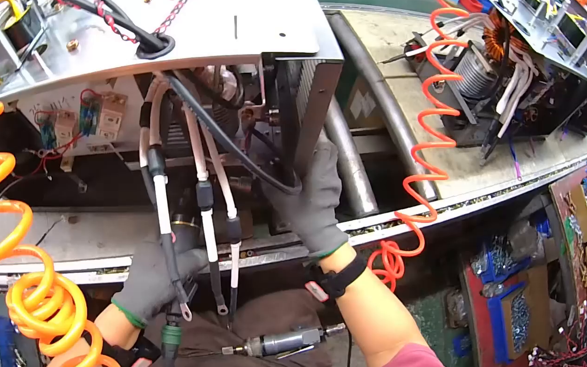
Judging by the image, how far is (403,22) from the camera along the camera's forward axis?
741 millimetres

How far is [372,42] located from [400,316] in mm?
649

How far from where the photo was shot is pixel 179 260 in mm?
309

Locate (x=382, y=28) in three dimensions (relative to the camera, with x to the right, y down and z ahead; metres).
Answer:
(0.268, -0.438, 0.707)

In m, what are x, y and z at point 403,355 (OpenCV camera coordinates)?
(0.127, 0.185, 0.257)

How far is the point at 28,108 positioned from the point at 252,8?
313 millimetres

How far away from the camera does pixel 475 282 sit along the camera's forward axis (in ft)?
2.978

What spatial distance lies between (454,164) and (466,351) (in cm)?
106.1

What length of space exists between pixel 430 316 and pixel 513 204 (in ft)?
2.015

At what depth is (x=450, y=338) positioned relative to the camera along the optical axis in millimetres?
1052

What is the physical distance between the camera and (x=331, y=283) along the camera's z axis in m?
0.343

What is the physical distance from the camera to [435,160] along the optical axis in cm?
53.9

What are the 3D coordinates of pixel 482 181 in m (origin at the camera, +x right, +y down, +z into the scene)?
(0.416, -0.006, 0.528)

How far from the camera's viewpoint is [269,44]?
18.0 centimetres

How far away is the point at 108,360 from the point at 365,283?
292 millimetres

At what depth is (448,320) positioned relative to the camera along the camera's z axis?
106.1 cm

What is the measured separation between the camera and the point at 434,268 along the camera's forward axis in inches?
45.09
